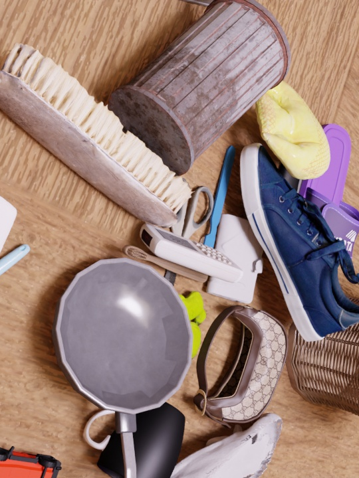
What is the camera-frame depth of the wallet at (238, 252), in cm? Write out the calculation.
Edges: (246, 219), (229, 300)
Physical size parallel to the image plane ~ 11.5 cm
Size in the image = sqrt((246 - 229)**2 + (300 - 219)**2) = 83 px
Focal length ~ 610 px
Depth = focal length * physical size / size in the image = 610 * 11.5 / 83 = 84.5 cm
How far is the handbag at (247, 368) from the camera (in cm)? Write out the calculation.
Edges: (240, 305), (240, 424)
Physical size parallel to the image plane ~ 16.4 cm
Size in the image = 424 - 305 = 119 px
Depth = focal length * physical size / size in the image = 610 * 16.4 / 119 = 84.1 cm
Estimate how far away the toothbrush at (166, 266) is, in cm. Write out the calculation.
Edges: (123, 248), (207, 279)
Physical size parallel to the image plane ~ 11.1 cm
Size in the image = sqrt((207 - 123)**2 + (279 - 248)**2) = 90 px
Depth = focal length * physical size / size in the image = 610 * 11.1 / 90 = 75.2 cm
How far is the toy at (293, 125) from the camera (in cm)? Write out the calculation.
Edges: (264, 93), (321, 175)
Physical size parallel to the image plane ~ 13.9 cm
Size in the image = sqrt((321 - 264)**2 + (175 - 93)**2) = 100 px
Depth = focal length * physical size / size in the image = 610 * 13.9 / 100 = 84.8 cm
